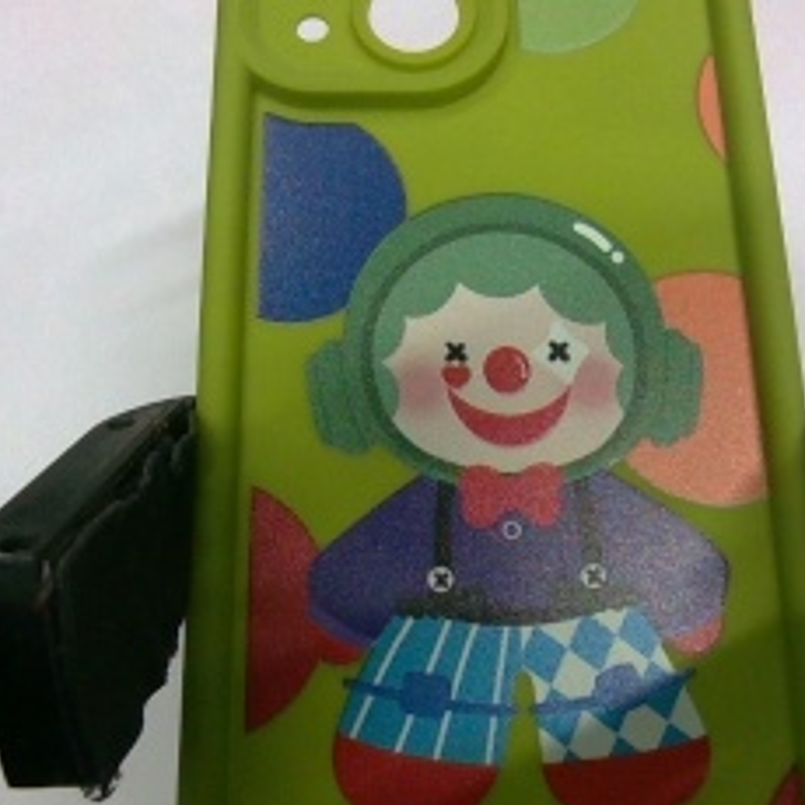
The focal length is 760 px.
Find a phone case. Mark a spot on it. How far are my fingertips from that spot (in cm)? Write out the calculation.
Where the fingertips would meet: pixel (492, 471), depth ≈ 11.4 cm
Phone case: pixel (505, 656), depth ≈ 7.9 cm
Ahead = object depth - fingertip depth = 7.9 - 11.4 = -3.5 cm
Right of the fingertips ≈ -0.1 cm
Down from the fingertips ≈ 1.7 cm
Distance = √(ahead² + right² + down²) = √((-3.5)² + (-0.1)² + 1.7²) = 3.9 cm
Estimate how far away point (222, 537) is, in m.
0.082
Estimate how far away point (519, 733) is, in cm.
7.8
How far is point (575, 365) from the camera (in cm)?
8.6
